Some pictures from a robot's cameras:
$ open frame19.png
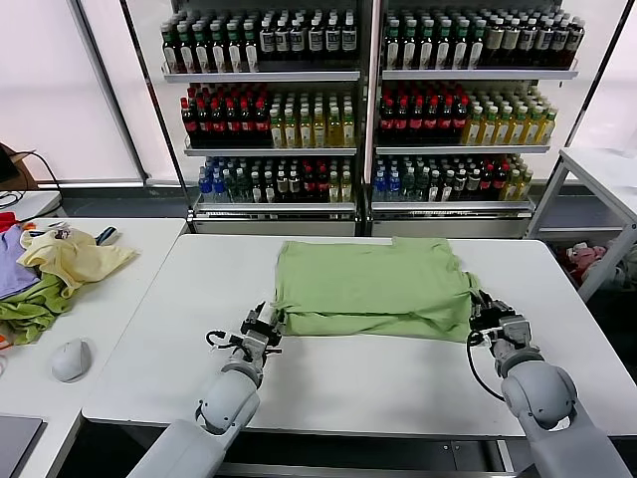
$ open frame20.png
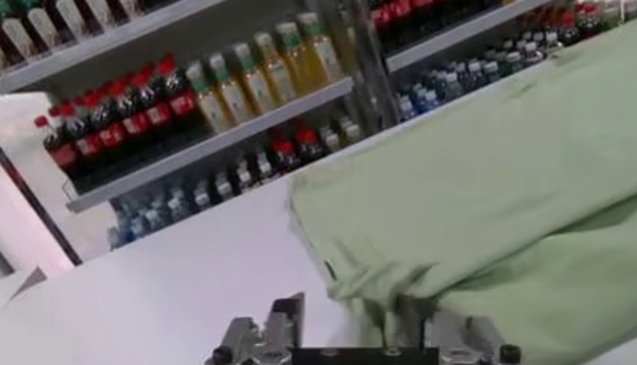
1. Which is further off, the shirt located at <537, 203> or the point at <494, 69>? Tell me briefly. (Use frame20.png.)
The point at <494, 69>.
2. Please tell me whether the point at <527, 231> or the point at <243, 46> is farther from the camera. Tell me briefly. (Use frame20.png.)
Farther: the point at <243, 46>
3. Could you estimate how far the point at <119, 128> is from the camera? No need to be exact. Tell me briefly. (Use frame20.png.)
That's 1.2 metres.
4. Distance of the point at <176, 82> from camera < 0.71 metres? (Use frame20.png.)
no
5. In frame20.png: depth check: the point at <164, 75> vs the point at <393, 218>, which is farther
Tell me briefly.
My answer is the point at <164, 75>.
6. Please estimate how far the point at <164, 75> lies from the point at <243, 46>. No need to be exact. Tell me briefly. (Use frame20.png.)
Approximately 0.2 metres.
